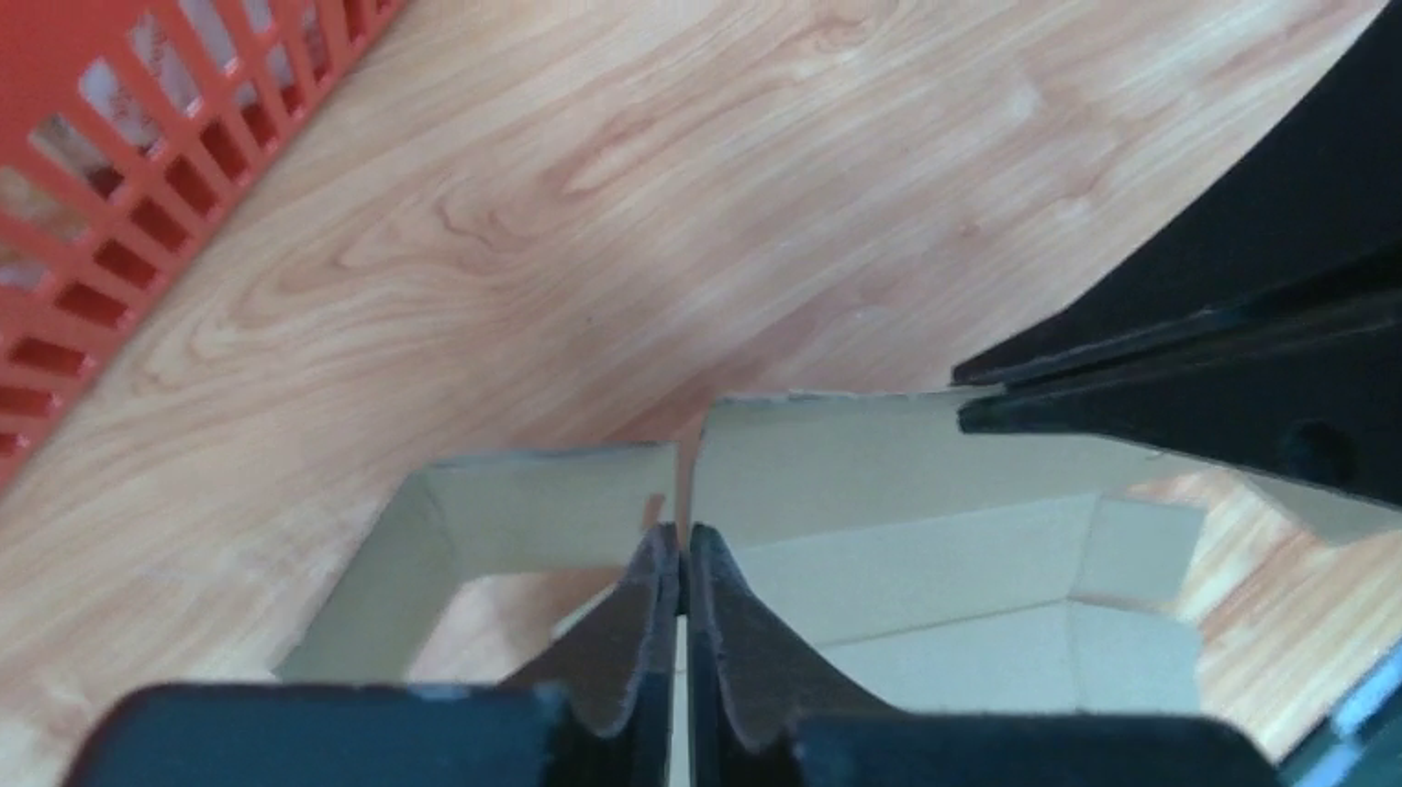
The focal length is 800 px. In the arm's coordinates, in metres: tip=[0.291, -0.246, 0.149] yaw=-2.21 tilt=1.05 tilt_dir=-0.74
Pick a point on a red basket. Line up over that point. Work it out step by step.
Red basket: pixel (96, 114)
Where the gripper would land: (610, 554)
Gap right in the image ≈ -0.126 m
Gap up in the image ≈ 0.092 m
Image right, in the arm's axes = (cos(yaw), sin(yaw)) = (cos(-2.21), sin(-2.21)) = (-0.597, -0.803)
Image up, in the arm's axes = (-sin(yaw), cos(yaw)) = (0.803, -0.597)
Move = gap right · image right + gap up · image up = -0.126 · (-0.597, -0.803) + 0.092 · (0.803, -0.597) = (0.149, 0.046) m
New position = tip + move = (0.291, -0.246) + (0.149, 0.046) = (0.440, -0.200) m
Distance to move = √(0.149² + 0.046²) = 0.156 m
Lined up before the move (within 0.02 m)? 0.156 ≥ 0.02, so no
